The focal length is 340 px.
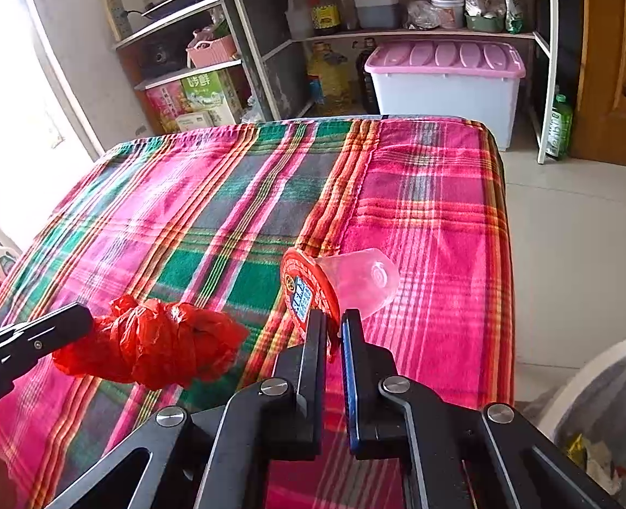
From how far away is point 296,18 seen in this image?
110.7 cm

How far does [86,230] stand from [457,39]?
1.322m

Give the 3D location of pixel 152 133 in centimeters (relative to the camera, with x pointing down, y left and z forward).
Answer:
(-61.4, 84.5, 151.9)

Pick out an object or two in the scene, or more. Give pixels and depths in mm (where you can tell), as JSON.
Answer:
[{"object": "clear cup", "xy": [365, 277]}, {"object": "red lid", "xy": [305, 294], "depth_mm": 135}]

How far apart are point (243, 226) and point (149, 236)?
10.6cm

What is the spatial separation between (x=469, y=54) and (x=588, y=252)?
74.9 cm

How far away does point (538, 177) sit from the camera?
90.1cm

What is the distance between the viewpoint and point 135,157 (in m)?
0.444

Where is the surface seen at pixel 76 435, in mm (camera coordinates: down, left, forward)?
(134, 174, 172)

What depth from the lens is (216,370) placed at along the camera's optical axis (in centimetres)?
16.4

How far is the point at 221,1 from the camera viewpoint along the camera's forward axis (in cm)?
87.2

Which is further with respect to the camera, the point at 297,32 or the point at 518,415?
the point at 297,32

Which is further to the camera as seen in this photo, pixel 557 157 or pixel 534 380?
pixel 557 157

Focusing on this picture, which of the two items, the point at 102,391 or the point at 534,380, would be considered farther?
the point at 534,380

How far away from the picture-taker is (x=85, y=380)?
0.203 meters

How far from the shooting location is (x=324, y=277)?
0.124 meters

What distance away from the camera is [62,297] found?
0.275 m

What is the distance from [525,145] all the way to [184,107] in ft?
4.856
